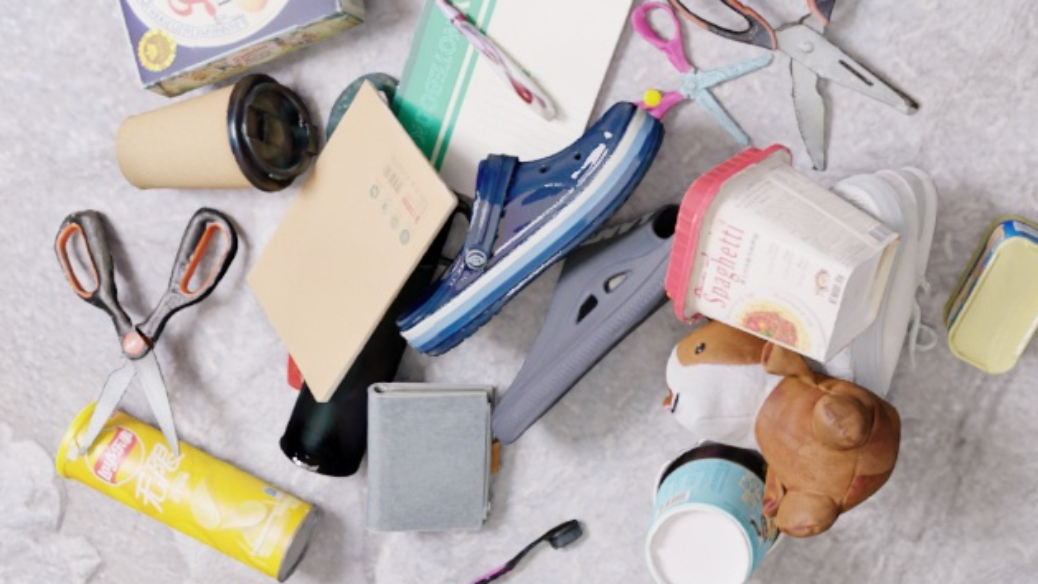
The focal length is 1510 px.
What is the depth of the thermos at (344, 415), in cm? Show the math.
Opposite edges: (458, 203), (335, 476)
True span across the line of sight ≈ 23.8 cm
Span in the image = √((458 − 335)² + (476 − 203)²) = 299 px
Distance = focal length × true span ÷ span in the image = 1510 × 23.8 ÷ 299 = 120.2 cm
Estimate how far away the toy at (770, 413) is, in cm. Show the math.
Opposite edges: (703, 323), (864, 501)
True span across the line of sight ≈ 17.1 cm
Span in the image = √((864 − 703)² + (501 − 323)²) = 240 px
Distance = focal length × true span ÷ span in the image = 1510 × 17.1 ÷ 240 = 107.6 cm
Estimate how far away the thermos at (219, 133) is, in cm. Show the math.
Opposite edges: (123, 176), (310, 111)
True span across the line of sight ≈ 15.5 cm
Span in the image = √((310 − 123)² + (176 − 111)²) = 198 px
Distance = focal length × true span ÷ span in the image = 1510 × 15.5 ÷ 198 = 118.2 cm
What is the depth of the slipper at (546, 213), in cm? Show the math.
Opposite edges: (399, 328), (654, 117)
True span across the line of sight ≈ 24.4 cm
Span in the image = √((654 − 399)² + (328 − 117)²) = 331 px
Distance = focal length × true span ÷ span in the image = 1510 × 24.4 ÷ 331 = 111.3 cm
